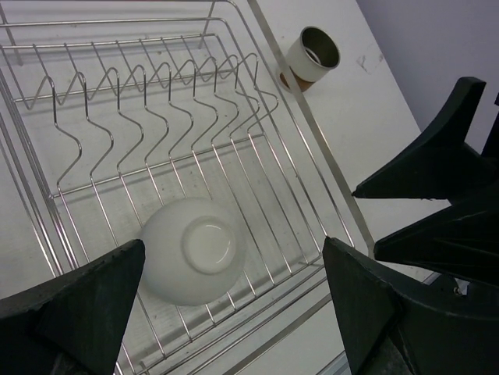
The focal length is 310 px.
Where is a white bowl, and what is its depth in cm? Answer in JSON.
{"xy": [192, 238], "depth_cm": 28.6}
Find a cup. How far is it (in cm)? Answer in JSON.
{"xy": [316, 64], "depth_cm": 45.7}
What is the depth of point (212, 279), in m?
0.29
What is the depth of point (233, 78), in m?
0.48
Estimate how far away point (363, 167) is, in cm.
56.2
